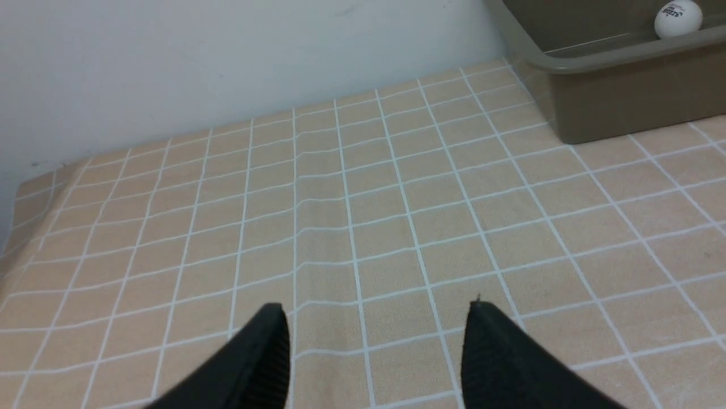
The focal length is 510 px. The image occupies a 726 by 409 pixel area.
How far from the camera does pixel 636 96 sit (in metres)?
0.392

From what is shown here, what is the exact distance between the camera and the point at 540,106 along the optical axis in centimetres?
47.3

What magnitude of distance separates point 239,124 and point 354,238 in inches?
10.03

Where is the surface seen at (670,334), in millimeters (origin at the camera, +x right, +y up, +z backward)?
(173, -70, -292)

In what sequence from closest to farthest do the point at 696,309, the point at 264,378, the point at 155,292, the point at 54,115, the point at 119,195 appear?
the point at 264,378
the point at 696,309
the point at 155,292
the point at 119,195
the point at 54,115

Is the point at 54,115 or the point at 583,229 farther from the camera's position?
the point at 54,115

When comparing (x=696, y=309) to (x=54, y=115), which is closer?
(x=696, y=309)

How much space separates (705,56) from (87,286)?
0.500m

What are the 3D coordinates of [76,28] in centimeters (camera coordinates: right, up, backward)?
(-28.7, 18.2, -51.2)

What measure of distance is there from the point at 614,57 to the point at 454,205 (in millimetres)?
152

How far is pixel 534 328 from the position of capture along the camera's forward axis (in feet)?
1.015

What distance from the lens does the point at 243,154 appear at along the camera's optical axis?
20.77 inches

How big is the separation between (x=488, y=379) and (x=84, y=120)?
1.971 feet

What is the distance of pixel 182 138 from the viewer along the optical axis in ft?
1.898

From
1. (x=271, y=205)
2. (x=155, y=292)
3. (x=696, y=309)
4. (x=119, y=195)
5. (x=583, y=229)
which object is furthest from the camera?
(x=119, y=195)

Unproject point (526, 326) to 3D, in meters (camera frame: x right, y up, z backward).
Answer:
(0.098, -0.070, -0.312)

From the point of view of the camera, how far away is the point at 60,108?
22.22 inches

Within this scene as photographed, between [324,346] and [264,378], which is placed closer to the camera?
[264,378]

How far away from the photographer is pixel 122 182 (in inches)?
20.95

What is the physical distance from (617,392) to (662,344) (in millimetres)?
42

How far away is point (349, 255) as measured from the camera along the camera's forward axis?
0.385 m

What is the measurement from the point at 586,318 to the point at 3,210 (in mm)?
599

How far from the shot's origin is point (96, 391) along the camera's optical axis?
333 mm
